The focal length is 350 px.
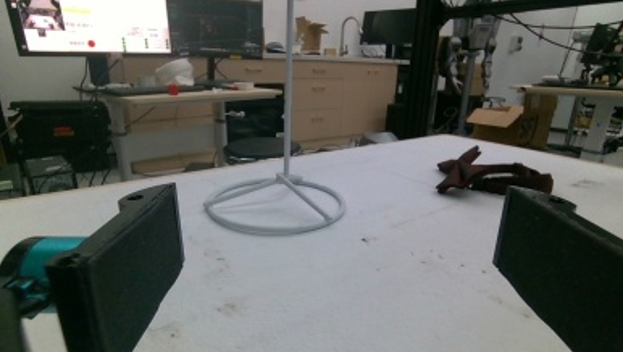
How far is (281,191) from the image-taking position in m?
0.392

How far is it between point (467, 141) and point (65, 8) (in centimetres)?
153.4

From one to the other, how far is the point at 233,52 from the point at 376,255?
6.244ft

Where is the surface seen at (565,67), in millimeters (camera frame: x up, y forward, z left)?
(1397, 4557, -3258)

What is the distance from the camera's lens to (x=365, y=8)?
362.5 centimetres

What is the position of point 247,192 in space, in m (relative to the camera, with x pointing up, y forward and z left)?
(-0.019, 0.385, 0.070)

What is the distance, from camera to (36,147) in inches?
88.18

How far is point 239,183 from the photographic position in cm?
40.5

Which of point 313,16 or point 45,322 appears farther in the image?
point 313,16

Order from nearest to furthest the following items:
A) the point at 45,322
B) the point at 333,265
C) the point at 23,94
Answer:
1. the point at 45,322
2. the point at 333,265
3. the point at 23,94

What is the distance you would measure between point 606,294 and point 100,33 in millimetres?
1786

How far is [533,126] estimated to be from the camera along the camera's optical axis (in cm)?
225.6

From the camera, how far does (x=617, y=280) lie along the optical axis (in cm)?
6.1

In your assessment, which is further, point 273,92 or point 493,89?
point 493,89

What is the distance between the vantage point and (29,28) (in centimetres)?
128.3

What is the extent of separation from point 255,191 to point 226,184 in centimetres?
4.3

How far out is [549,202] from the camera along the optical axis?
83 millimetres

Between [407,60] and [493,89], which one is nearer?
[407,60]

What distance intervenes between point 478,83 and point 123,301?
13.424 feet

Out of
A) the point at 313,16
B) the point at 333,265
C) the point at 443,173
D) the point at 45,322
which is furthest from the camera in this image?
the point at 313,16

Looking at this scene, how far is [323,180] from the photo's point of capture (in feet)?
1.424

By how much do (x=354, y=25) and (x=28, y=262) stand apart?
3.897m

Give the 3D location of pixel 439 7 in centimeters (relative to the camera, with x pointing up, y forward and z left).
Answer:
(67.1, 141.1, -51.0)
